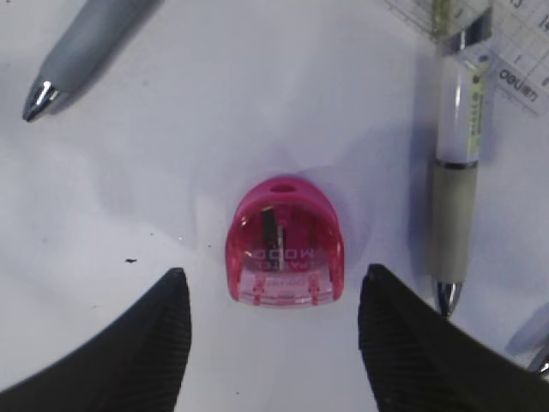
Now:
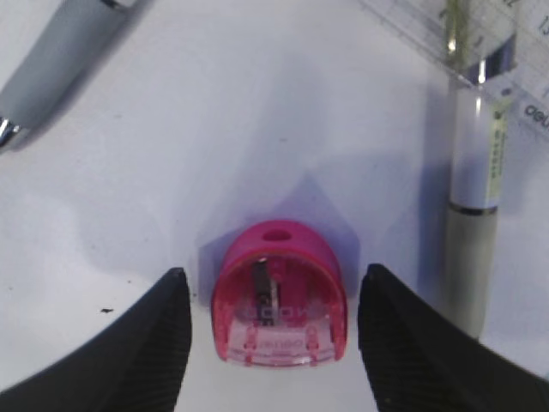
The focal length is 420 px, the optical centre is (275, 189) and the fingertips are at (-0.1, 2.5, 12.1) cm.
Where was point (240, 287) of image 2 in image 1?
[250, 233]
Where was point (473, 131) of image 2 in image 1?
[455, 94]
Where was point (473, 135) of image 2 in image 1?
[455, 97]
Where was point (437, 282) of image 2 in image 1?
[425, 233]
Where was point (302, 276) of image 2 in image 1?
[305, 222]
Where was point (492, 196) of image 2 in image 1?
[473, 151]
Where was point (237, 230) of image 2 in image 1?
[248, 187]
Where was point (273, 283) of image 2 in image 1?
[279, 228]
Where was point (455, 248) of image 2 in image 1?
[441, 201]
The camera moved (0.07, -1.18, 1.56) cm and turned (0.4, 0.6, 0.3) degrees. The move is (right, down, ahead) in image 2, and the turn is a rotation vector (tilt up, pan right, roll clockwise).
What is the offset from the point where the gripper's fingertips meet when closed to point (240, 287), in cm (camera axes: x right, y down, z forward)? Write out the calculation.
In image 1: (250, 233)
Lens distortion: small
Corrected for the turn = (250, 233) rotated by (-0.4, -0.6, -0.3) degrees = (246, 236)
Parallax in y = 236 - 287 = -51 px
Pixels from centre = 236 - 189 = 47 px
Depth = (focal length * move down - pixels from centre * move ahead) / parallax = (420 * (-1.18) - 47 * 1.56) / (-51) = (-495.6 - 73.32) / (-51) = -568.92 / (-51) = 11.2 cm
Right of the camera = (x - centre x) * depth / focal length = (240 - 275) * 11.2 / 420 = -0.9 cm
Down from the camera = (y - centre y) * depth / focal length = (287 - 189) * 11.2 / 420 = 2.6 cm
Offset = (right, down, depth) - fingertips = (-0.9, 2.6, 11.2) - (-0.1, 2.5, 12.1) = (-0.8, 0.1, -0.9) cm
Between the fingers? yes
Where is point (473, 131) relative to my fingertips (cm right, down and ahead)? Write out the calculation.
In image 1: (455, 94)
Lens distortion: small
Corrected for the turn = (455, 94) rotated by (-0.4, -0.6, -0.3) degrees = (449, 97)
Parallax in y = 97 - 131 = -34 px
Pixels from centre = 97 - 189 = -92 px
Depth = (focal length * move down - pixels from centre * move ahead) / parallax = (420 * (-1.18) - (-92) * 1.56) / (-34) = (-495.6 - (-143.52)) / (-34) = -352.08 / (-34) = 10.4 cm
Right of the camera = (x - centre x) * depth / focal length = (473 - 275) * 10.4 / 420 = 4.9 cm
Down from the camera = (y - centre y) * depth / focal length = (131 - 189) * 10.4 / 420 = -1.4 cm
Offset = (right, down, depth) - fingertips = (4.9, -1.4, 10.4) - (-0.1, 2.5, 12.1) = (5.0, -3.9, -1.7) cm
Between the fingers? no
